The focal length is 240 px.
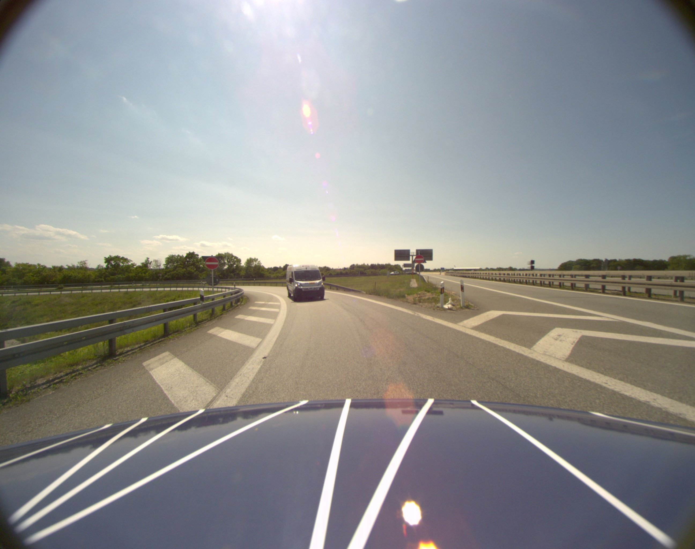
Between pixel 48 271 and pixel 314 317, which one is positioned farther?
pixel 48 271

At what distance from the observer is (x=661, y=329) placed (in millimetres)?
5774

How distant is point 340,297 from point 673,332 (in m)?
14.5

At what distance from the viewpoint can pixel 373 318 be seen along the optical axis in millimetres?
8950

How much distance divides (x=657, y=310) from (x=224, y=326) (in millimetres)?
14994

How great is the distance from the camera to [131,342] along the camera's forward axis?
23.0 ft

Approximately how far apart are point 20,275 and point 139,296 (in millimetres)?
60126

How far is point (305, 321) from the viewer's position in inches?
357

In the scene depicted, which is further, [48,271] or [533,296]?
[48,271]

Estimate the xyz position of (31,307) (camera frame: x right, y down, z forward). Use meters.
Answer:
(-56.81, 5.34, 43.69)

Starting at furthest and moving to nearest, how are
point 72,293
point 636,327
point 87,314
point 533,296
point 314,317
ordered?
point 72,293
point 87,314
point 533,296
point 314,317
point 636,327

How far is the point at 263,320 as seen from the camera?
390 inches

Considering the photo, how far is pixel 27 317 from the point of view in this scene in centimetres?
3945

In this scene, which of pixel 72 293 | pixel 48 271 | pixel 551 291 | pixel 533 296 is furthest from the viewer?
pixel 48 271

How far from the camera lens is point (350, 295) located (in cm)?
1913

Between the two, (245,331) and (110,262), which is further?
(110,262)

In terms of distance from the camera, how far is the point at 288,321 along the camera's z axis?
9353 millimetres

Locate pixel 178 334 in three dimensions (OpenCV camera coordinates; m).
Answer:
(-5.66, 1.91, 8.09)

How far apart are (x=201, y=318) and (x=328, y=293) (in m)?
11.5

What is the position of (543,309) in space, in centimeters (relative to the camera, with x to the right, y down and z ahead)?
(702, 117, 878)

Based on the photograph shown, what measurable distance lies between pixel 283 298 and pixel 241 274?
64.3 meters

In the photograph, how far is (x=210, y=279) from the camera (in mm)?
64815

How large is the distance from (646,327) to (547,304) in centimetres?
396
